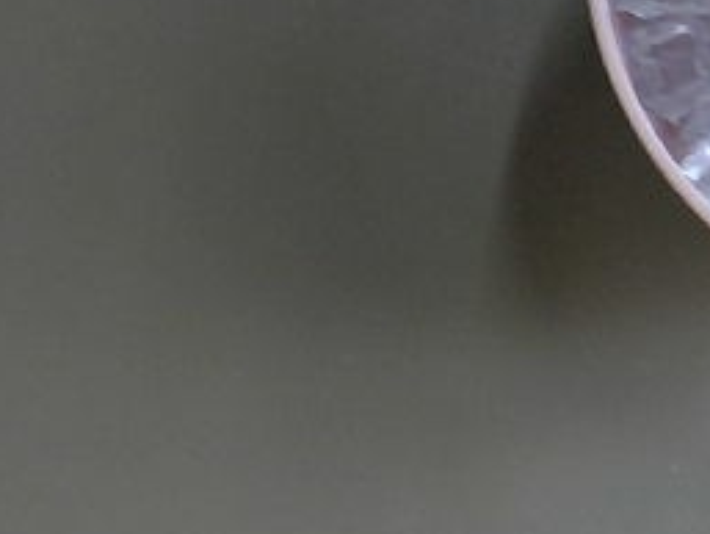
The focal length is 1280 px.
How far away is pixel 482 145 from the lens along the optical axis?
40.8cm

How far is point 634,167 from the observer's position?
402 millimetres

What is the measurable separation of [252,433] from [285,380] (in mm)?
20

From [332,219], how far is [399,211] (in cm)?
2.2

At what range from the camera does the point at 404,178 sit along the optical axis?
0.410 m

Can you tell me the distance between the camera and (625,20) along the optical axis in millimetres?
350

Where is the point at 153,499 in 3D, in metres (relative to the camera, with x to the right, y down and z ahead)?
(-0.065, 0.074, 0.410)

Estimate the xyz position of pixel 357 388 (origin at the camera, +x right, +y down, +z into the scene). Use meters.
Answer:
(0.001, 0.038, 0.406)

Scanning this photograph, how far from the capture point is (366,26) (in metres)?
0.417

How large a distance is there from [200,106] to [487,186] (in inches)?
3.87

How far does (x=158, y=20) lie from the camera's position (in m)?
0.426

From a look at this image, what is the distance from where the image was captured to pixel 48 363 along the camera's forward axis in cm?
41.9

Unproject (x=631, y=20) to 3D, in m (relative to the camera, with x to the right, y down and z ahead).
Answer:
(0.076, -0.067, 0.350)

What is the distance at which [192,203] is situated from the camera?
418mm

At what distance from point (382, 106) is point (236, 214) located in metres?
0.059

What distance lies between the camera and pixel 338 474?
15.91 inches

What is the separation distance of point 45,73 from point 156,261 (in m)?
0.075
